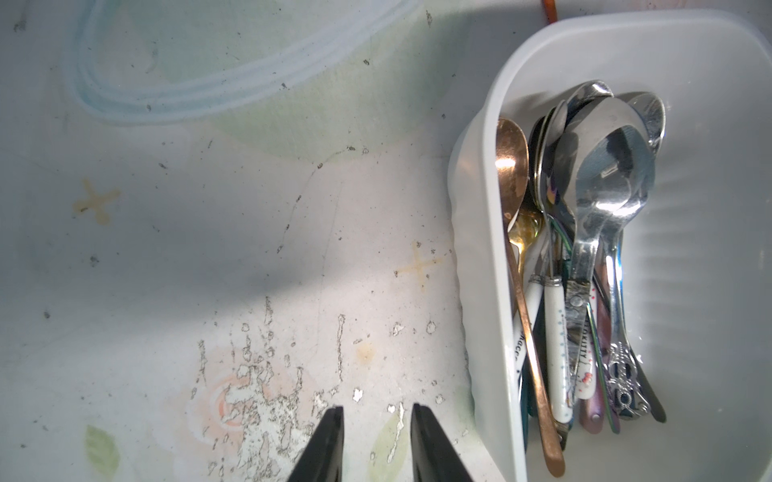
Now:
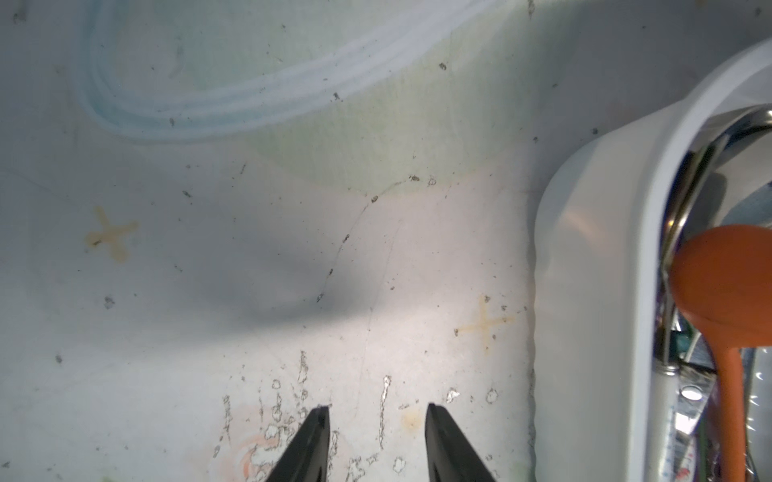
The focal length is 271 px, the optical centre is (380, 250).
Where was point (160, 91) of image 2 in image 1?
[138, 84]
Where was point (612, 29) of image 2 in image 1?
[491, 33]
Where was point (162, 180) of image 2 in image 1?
[141, 155]
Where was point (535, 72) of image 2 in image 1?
[438, 65]
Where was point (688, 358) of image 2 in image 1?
[570, 274]
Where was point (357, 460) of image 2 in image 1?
[321, 393]
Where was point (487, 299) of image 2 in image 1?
[419, 244]
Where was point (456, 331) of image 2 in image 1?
[396, 273]
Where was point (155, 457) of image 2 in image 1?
[136, 403]
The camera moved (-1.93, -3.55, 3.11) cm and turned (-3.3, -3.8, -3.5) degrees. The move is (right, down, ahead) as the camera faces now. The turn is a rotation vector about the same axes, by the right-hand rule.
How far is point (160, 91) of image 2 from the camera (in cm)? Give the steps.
In image 1: (138, 84)
Lens distortion: small, but non-square pixels can throw off triangulation
Depth ≈ 11.7 cm
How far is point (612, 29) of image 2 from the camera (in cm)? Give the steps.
In image 1: (491, 33)
Lens distortion: small, but non-square pixels can throw off triangulation
Depth ≈ 12.5 cm
